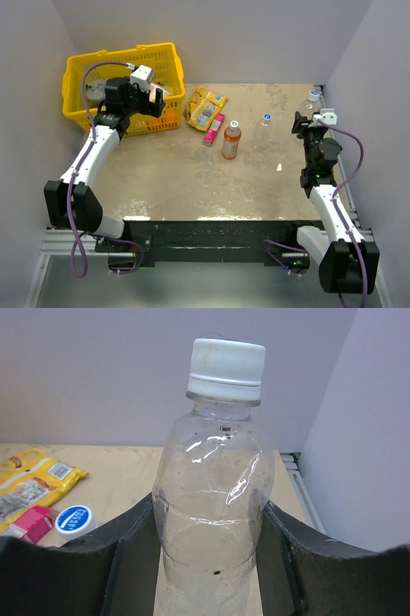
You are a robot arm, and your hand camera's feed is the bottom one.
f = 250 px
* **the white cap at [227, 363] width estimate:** 3.0 centimeters
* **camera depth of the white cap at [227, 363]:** 9.5 centimeters
